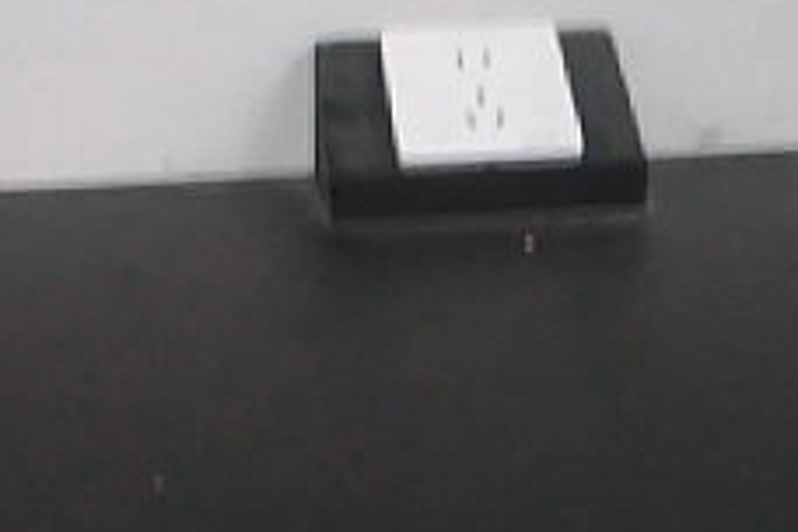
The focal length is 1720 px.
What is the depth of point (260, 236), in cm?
77.4
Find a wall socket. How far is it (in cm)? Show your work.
Pixel: (474, 92)
Edge pixels: (389, 99), (570, 91)
Span in the image = sqrt((570 - 389)^2 + (99 - 91)^2) = 181 px
Physical span: about 8.7 cm
Distance = focal length * physical span / span in the image = 1720 * 8.7 / 181 = 82.7 cm
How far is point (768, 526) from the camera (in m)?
0.502
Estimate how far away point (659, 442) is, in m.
0.560
